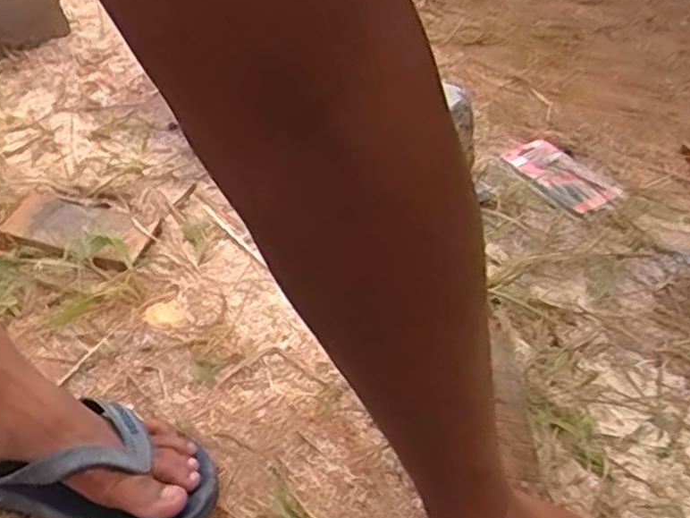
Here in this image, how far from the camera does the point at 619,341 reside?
2.105ft

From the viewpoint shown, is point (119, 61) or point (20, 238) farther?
point (119, 61)

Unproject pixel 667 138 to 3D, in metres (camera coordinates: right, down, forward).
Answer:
(0.393, -0.147, 0.865)

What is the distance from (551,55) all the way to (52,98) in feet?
2.365

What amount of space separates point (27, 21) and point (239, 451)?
2.425 ft

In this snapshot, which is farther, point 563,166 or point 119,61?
point 119,61

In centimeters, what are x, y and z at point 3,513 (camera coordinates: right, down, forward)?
(-24.6, 18.4, 50.6)

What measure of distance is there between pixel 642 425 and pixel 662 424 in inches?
0.84

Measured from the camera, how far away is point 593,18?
1236mm

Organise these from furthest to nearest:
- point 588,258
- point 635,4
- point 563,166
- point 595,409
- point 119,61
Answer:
1. point 635,4
2. point 119,61
3. point 563,166
4. point 588,258
5. point 595,409

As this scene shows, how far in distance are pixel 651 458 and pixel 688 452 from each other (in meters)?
0.034

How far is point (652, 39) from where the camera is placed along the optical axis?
1.154m

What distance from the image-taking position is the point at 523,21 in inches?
45.73

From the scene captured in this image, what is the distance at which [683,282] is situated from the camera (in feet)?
2.295

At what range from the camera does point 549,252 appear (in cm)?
72.6

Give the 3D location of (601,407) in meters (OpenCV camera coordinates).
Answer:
(0.207, 0.120, 0.569)

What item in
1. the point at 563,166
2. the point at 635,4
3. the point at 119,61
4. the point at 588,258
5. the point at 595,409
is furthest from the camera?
the point at 635,4

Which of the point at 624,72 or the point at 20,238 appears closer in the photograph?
the point at 20,238

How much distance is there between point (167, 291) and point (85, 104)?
1.219 ft

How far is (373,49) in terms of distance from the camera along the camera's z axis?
0.191m

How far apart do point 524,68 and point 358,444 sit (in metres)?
0.715

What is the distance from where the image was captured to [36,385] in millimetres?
499

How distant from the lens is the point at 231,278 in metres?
0.712
